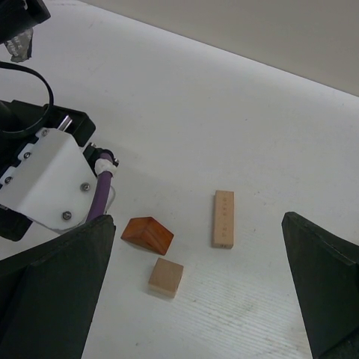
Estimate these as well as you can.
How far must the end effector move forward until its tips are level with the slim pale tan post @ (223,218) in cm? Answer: 12.3 centimetres
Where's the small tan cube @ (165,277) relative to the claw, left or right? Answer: Left
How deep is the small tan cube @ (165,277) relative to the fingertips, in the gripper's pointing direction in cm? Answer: 4.2 centimetres
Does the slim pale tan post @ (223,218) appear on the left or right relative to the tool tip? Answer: Right
